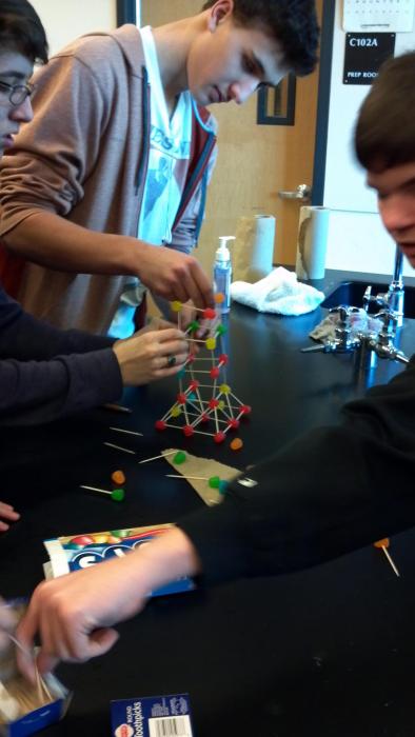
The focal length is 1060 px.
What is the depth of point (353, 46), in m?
3.228
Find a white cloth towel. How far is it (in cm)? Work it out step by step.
Location: (277, 294)
Edge pixels: (231, 290), (323, 297)
Apparent size = √((323 − 231)² + (297 − 290)²) = 92 px
Actual size ≈ 21.0 cm
Distance = focal length × actual size ÷ apparent size = 1060 × 21.0 ÷ 92 = 242.0 cm
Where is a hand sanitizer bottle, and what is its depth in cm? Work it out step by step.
Location: (223, 273)
Edge pixels: (222, 314), (223, 236)
Apparent size = √((223 − 222)² + (314 − 236)²) = 78 px
Actual size ≈ 16.9 cm
Distance = focal length × actual size ÷ apparent size = 1060 × 16.9 ÷ 78 = 229.7 cm
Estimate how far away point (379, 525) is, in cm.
138.6
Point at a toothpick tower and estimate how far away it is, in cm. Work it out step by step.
Location: (204, 382)
Edge pixels: (205, 434), (216, 295)
Apparent size = √((216 − 205)² + (434 − 295)²) = 139 px
Actual size ≈ 24.2 cm
Distance = focal length × actual size ÷ apparent size = 1060 × 24.2 ÷ 139 = 184.5 cm
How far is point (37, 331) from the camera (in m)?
1.894
